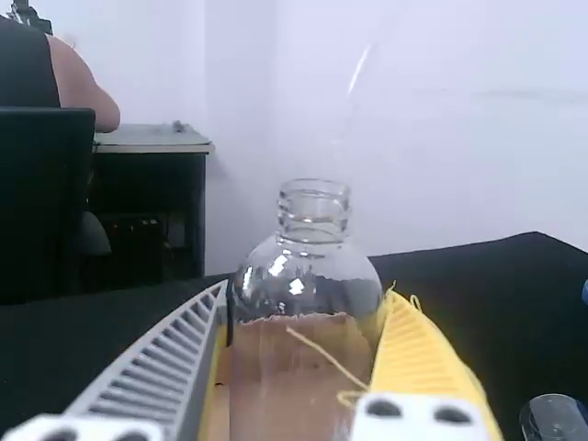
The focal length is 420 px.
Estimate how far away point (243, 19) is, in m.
1.833
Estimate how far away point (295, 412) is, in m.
0.111
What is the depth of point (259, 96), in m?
1.868
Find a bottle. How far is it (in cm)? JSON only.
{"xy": [305, 282], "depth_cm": 10.8}
